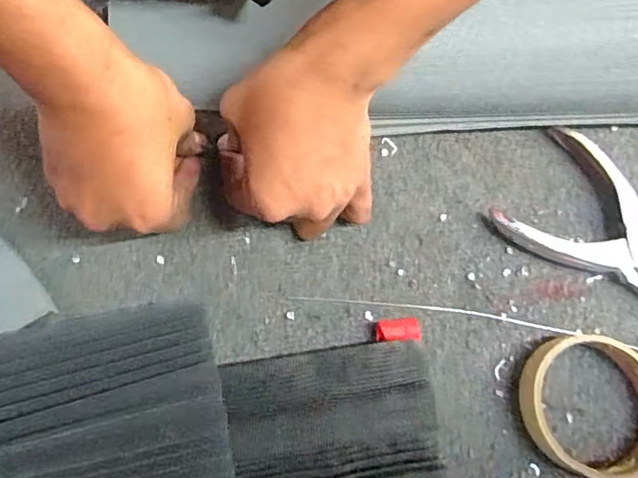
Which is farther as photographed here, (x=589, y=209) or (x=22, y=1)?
(x=589, y=209)

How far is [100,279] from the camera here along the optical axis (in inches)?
15.07

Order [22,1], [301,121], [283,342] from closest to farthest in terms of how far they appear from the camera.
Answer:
[22,1] < [301,121] < [283,342]

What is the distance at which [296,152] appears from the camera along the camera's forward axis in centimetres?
31.2

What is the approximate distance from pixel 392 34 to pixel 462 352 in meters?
0.22

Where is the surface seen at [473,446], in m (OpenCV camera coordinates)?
(0.098, 0.131, 0.379)

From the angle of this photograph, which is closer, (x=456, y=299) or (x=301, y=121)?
(x=301, y=121)

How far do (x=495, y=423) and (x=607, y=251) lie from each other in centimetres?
14.4

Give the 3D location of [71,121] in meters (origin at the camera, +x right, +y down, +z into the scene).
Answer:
(-0.133, -0.063, 0.284)

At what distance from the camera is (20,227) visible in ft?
1.26

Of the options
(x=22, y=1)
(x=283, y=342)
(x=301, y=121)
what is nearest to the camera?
(x=22, y=1)

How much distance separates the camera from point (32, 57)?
0.26m

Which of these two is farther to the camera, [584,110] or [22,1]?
[584,110]

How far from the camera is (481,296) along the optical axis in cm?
39.9

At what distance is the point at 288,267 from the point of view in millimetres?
395

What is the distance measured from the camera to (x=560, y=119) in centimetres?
41.0

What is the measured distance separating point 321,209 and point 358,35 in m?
0.11

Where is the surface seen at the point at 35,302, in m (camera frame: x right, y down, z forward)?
(-0.191, 0.042, 0.372)

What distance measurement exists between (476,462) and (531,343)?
8.5cm

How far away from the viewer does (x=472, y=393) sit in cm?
38.5

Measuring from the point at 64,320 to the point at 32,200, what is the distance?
9.2cm

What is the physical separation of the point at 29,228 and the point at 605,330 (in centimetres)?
40.8

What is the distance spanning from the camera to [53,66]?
0.26 metres
